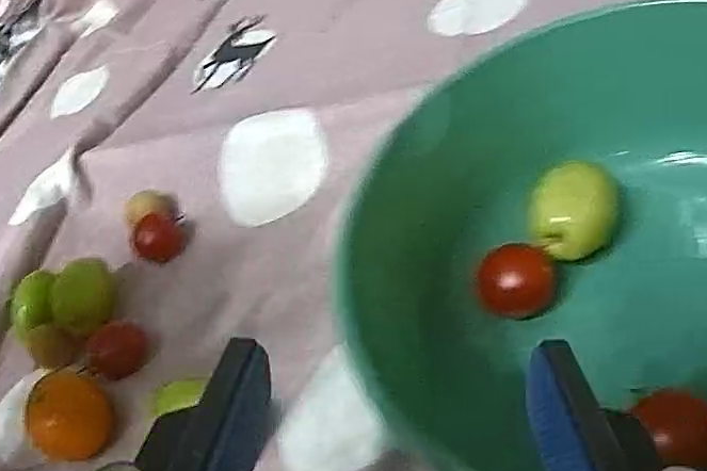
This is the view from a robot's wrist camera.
- Is it wrong to say the red tomato at pixel 515,276 isn't to the left of the orange at pixel 70,416?
A) no
B) yes
- A
- Suppose the image is rotated so its right edge becomes the top edge. Would the red tomato at pixel 515,276 be above or below the orange at pixel 70,416?
A) below
B) above
- B
- Plotting raw top-origin pixel (x, y) centers on a standard y-up chart, which point sits nearer the chart's top, the orange at pixel 70,416 or the yellow-green fruit at pixel 574,199?
A) the orange
B) the yellow-green fruit
- A
